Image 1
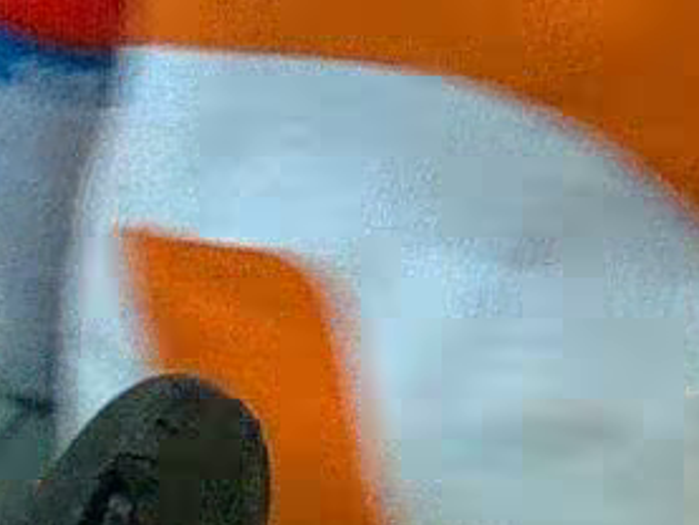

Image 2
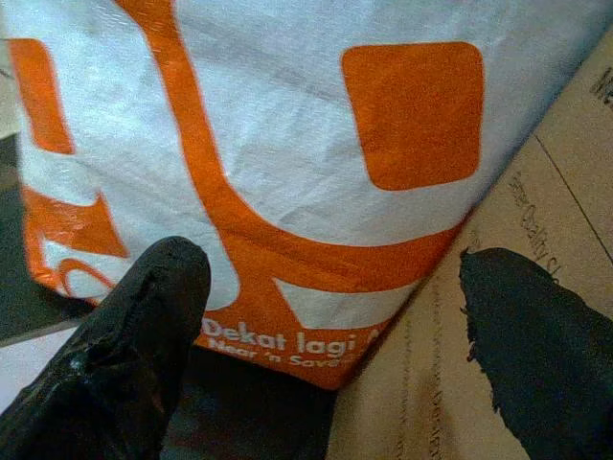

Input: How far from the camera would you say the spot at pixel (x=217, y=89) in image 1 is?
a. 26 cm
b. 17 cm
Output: b
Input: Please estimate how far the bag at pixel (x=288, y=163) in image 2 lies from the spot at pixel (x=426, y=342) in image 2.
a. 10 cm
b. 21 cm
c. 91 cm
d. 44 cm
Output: a
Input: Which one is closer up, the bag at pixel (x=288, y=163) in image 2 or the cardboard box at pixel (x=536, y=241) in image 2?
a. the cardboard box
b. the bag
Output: a
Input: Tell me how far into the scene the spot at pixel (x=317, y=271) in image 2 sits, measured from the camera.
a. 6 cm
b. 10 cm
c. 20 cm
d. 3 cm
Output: c
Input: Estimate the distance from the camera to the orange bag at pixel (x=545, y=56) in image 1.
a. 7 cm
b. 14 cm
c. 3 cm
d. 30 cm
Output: b
